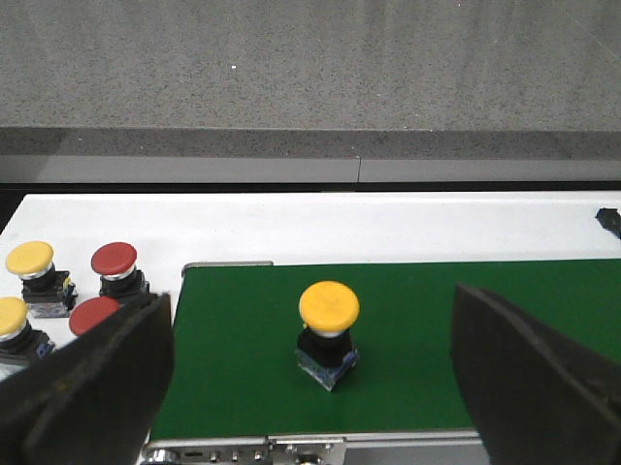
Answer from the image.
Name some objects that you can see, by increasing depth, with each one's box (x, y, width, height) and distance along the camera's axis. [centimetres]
1. yellow push button: [300, 281, 60, 51], 30.3 cm
2. black plastic part: [297, 327, 56, 41], 32.4 cm
3. green board: [151, 260, 470, 180], 34.7 cm
4. yellow push button: [0, 297, 27, 40], 37.5 cm
5. black plastic part: [0, 323, 53, 43], 39.3 cm
6. yellow push button: [6, 241, 47, 34], 41.6 cm
7. red push button: [91, 242, 46, 33], 41.8 cm
8. black plastic part: [99, 269, 50, 34], 43.5 cm
9. black plastic part: [22, 269, 54, 41], 43.6 cm

